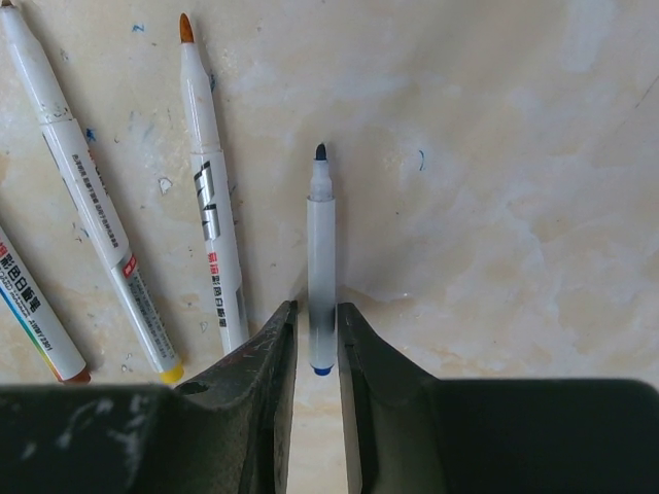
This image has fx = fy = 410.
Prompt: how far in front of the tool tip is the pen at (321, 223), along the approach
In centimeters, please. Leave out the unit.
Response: 0.9

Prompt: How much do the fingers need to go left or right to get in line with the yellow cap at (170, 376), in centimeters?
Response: left: 5.8

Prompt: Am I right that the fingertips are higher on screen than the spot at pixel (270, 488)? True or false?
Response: True.

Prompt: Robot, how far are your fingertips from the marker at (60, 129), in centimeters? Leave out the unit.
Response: 9.8

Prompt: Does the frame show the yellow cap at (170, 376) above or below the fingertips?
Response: Below.

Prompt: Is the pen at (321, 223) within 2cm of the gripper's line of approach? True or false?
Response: False.

